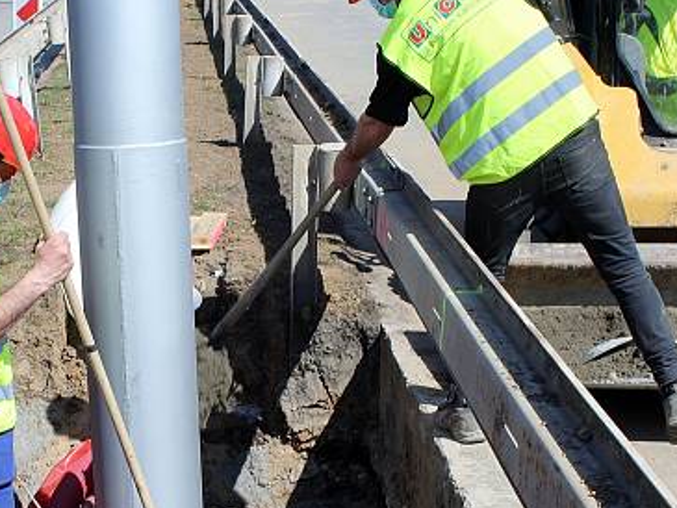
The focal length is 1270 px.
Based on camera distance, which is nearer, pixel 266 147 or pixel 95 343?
pixel 95 343

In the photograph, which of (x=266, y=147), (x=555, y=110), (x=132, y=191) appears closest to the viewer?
(x=132, y=191)

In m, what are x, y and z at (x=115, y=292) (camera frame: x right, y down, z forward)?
(-0.71, 0.12, 4.03)

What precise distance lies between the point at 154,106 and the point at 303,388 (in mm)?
2689

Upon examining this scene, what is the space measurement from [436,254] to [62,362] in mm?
2383

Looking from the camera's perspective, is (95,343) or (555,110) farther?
(555,110)

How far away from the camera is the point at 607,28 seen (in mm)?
7244

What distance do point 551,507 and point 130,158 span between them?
5.83 ft

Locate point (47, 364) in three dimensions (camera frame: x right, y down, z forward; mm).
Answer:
(-1470, 556, 6311)

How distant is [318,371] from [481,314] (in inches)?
86.6

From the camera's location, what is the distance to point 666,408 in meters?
5.12

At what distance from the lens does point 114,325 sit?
4074mm

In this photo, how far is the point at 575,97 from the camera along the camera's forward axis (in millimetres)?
5026

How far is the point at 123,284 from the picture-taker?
13.2ft

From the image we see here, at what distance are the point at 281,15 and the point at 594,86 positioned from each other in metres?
21.4

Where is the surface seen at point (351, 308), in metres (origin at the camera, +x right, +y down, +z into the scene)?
(0.06, 0.27, 6.29)

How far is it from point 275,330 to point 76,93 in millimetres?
2925

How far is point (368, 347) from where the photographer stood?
243 inches

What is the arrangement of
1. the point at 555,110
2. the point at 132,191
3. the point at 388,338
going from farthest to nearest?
the point at 388,338 > the point at 555,110 > the point at 132,191

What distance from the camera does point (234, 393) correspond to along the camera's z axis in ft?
21.6

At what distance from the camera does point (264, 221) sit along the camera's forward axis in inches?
338

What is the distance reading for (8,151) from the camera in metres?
3.94

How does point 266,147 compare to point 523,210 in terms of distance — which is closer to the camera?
point 523,210
